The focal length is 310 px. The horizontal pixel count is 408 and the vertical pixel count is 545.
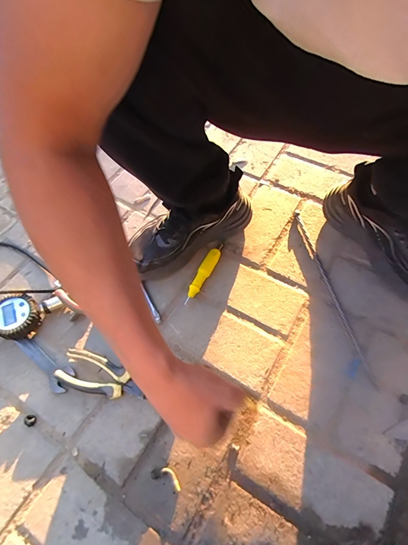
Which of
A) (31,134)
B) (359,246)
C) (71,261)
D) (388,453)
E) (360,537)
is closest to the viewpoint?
(31,134)

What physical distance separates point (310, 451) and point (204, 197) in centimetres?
38.5

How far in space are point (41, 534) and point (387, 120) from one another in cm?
65.6

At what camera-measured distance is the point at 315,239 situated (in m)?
0.585

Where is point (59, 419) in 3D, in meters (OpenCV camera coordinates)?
(-0.212, 0.216, 0.456)

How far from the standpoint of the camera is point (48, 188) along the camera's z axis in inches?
9.25

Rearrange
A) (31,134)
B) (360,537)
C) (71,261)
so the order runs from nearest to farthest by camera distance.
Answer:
(31,134) < (71,261) < (360,537)

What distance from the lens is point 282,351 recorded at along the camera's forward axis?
19.16 inches

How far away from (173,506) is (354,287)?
0.426 meters

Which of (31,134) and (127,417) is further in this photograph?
(127,417)

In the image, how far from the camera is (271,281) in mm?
550

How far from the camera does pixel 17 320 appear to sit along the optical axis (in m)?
0.493

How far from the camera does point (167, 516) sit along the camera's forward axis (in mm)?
395

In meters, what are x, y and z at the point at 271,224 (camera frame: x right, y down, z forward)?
(0.133, -0.094, 0.609)

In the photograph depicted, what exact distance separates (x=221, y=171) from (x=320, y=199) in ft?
0.871

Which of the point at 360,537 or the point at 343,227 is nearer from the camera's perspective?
the point at 360,537

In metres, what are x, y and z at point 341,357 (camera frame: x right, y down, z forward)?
(0.212, 0.130, 0.477)

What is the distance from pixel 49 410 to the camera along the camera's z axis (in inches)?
18.19

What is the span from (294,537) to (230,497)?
3.39 inches

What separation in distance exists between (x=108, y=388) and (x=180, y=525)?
196 mm

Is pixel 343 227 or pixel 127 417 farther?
pixel 343 227

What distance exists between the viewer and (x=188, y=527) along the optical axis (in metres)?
0.387

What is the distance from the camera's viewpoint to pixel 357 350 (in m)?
0.478
